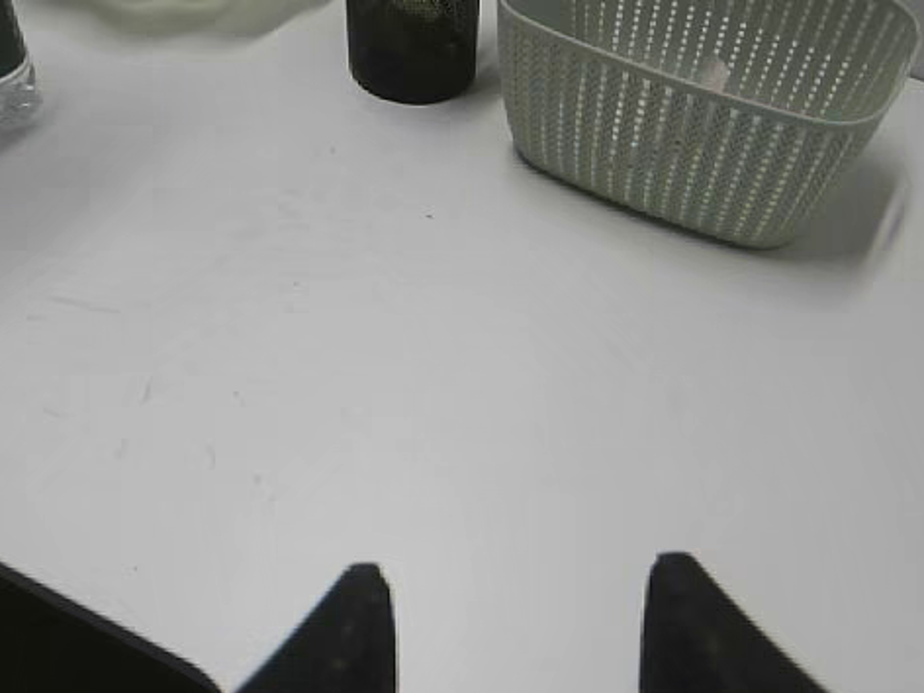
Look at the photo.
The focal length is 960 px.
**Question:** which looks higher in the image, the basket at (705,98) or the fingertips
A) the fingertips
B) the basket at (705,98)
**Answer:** B) the basket at (705,98)

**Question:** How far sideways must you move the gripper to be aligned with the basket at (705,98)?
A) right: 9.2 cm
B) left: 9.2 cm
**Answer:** A) right: 9.2 cm

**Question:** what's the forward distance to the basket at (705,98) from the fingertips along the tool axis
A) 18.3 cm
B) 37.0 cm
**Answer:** B) 37.0 cm

